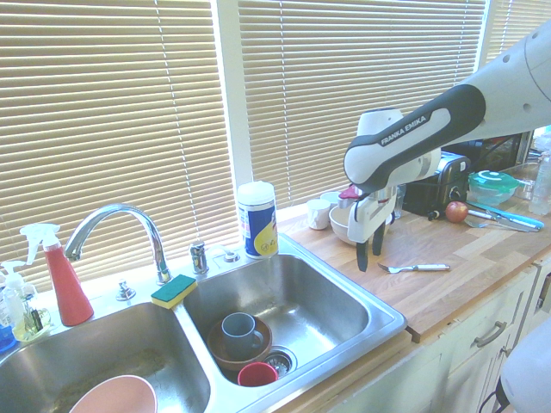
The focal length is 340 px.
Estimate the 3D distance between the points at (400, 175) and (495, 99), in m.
0.193
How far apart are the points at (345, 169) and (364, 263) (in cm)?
25.9
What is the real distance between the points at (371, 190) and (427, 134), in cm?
14.3
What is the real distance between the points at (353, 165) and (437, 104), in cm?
16.7
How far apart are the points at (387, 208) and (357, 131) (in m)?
0.208
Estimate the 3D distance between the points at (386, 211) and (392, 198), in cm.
3.8
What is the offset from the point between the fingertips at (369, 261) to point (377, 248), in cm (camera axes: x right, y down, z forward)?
2.5, -2.8, 2.2
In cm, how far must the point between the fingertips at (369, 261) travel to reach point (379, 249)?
4.4
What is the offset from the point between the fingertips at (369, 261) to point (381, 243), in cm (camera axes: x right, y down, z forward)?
3.3, -3.9, 1.5
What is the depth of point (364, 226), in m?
0.679
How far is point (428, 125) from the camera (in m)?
0.458
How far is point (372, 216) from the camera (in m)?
0.712
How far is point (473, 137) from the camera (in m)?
0.441
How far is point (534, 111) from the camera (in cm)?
39.0
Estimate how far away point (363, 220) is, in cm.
67.2
